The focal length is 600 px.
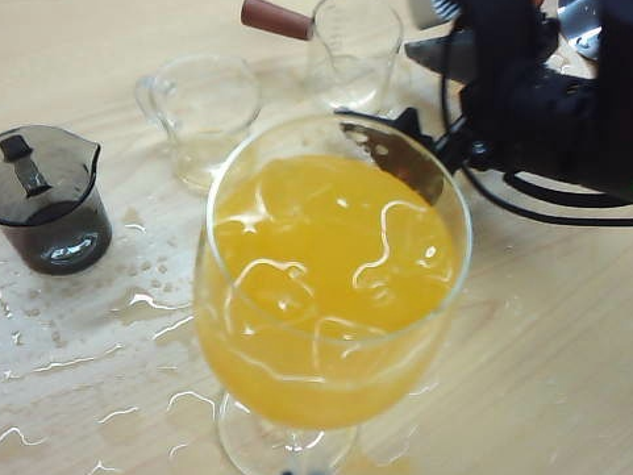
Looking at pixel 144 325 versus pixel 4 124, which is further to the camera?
pixel 4 124

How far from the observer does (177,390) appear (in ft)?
1.042

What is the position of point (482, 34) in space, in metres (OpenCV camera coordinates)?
(0.083, -0.102, 0.300)

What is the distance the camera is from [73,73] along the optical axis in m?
0.415

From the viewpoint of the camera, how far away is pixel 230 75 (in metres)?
0.430

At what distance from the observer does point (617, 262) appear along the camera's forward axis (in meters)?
0.386

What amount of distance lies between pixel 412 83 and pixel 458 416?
246 mm

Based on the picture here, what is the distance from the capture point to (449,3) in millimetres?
293

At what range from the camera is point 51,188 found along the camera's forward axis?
35.8 centimetres

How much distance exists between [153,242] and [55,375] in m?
0.089

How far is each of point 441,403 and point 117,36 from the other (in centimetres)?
33.1

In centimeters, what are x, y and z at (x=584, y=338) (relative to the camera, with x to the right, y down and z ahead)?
(16.5, 6.2, 35.6)

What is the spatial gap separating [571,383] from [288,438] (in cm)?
16.9

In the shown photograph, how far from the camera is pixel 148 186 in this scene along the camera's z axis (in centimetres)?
37.8

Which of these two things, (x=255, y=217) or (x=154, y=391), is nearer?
(x=255, y=217)

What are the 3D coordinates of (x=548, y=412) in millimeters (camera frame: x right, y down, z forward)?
(132, 100, 330)

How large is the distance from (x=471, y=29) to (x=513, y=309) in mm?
167

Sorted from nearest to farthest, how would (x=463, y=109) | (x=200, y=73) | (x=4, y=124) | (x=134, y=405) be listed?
1. (x=134, y=405)
2. (x=463, y=109)
3. (x=4, y=124)
4. (x=200, y=73)

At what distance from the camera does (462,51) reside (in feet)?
1.150

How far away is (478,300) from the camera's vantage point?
0.361 m

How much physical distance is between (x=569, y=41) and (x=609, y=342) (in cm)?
26.1

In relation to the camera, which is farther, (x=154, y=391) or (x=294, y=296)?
(x=154, y=391)

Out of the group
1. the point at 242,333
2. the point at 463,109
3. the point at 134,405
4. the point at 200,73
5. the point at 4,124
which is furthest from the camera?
the point at 200,73
